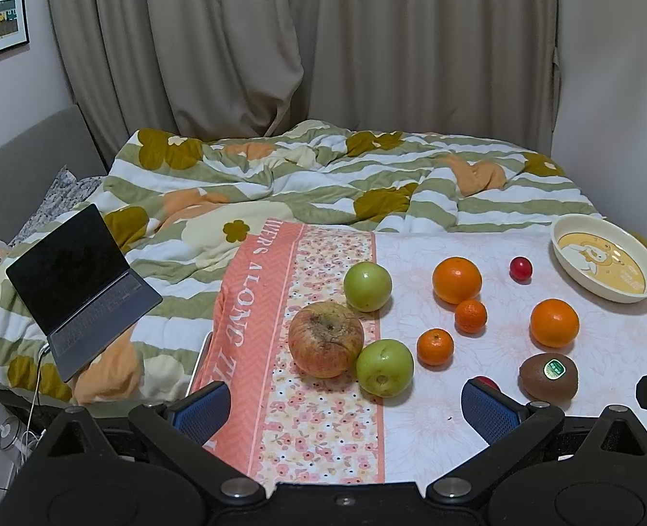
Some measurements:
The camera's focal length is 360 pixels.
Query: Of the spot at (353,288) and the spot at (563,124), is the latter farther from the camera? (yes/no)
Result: yes
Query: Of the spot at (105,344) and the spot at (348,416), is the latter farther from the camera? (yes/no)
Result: no
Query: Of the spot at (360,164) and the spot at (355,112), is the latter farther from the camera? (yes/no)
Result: yes
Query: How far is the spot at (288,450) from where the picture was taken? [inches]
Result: 11.2 inches
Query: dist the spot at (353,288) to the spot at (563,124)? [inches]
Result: 55.8 inches
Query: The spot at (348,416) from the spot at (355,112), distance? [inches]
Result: 57.7 inches
